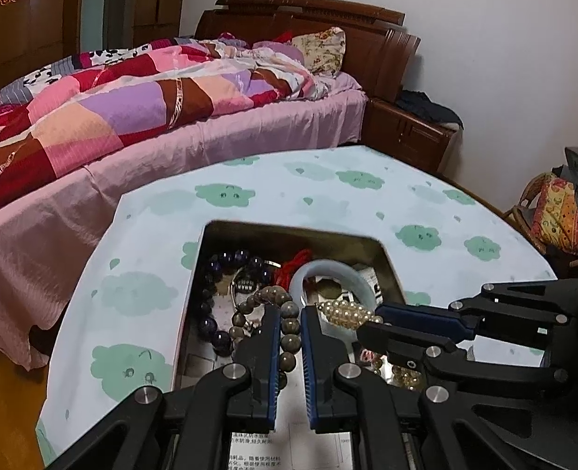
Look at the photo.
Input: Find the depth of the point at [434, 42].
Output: Looks like 1356 millimetres.
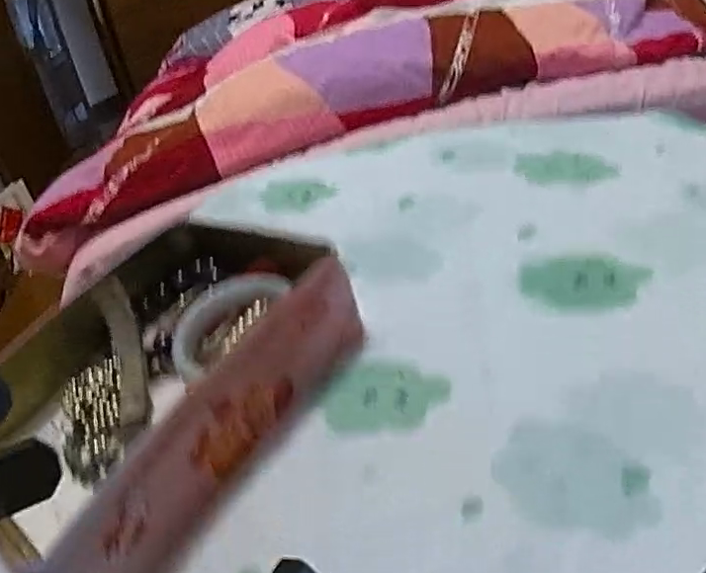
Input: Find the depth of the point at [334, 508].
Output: Looks like 217 millimetres.
